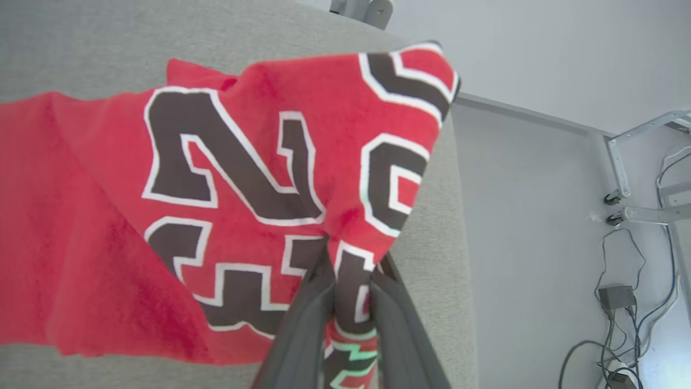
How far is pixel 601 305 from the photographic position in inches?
31.48

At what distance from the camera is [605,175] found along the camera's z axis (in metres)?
0.970

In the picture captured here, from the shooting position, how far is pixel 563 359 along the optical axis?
0.715 meters

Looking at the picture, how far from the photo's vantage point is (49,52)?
184 millimetres

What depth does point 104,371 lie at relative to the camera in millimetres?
146

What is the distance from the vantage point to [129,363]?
150mm

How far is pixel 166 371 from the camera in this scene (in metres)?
0.156

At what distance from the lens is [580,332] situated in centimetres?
75.3

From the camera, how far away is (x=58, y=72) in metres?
0.182
